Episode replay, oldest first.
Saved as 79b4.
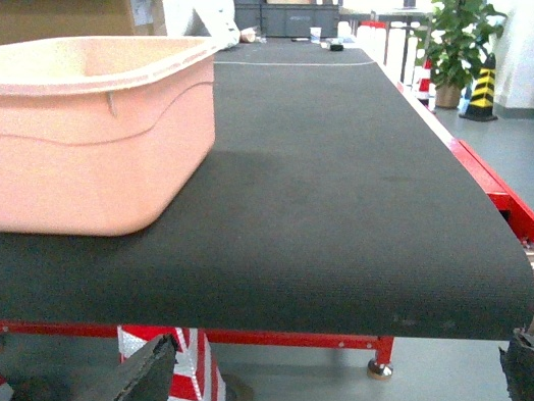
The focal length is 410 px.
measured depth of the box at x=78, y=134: 0.307 m
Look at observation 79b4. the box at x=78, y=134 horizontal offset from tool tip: 0.180 m to the left
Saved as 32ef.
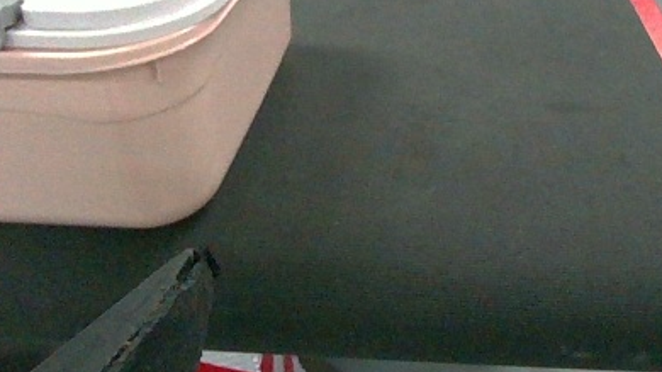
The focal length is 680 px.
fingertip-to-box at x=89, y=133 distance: 0.330 m
